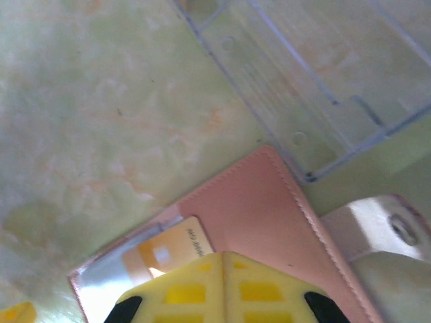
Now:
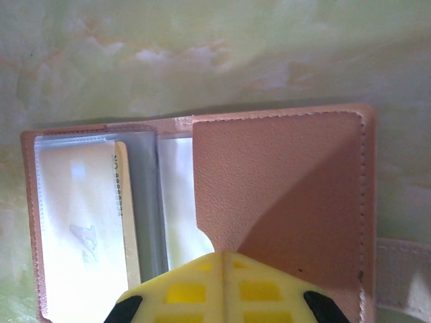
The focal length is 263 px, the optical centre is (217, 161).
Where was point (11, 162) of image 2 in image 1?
[49, 249]
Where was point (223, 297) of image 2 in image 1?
on the gripper
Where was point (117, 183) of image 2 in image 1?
hidden
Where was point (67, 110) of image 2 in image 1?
[101, 227]
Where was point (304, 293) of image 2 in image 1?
on the gripper
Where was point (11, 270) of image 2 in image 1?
out of view
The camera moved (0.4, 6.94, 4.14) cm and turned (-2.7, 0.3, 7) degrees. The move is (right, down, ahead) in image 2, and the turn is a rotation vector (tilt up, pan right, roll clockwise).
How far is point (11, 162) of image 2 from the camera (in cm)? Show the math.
In image 1: (49, 249)
Lens distortion: small
Corrected for the turn = (49, 249) rotated by (2.7, -0.3, -7) degrees = (61, 255)
Shift in y = 255 - 162 = 93 px
Pixels from centre = 255 - 161 = 94 px
Depth = (focal length · move down - pixels from centre · move ahead) / shift = (263 · 6.94 - 94 · 4.14) / 93 = (1825.22 - 389.16) / 93 = 1436.06 / 93 = 15.4 cm
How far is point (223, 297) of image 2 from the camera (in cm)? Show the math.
In image 1: it moves with the camera, so can't triangulate
Estimated depth ≈ 6.2 cm
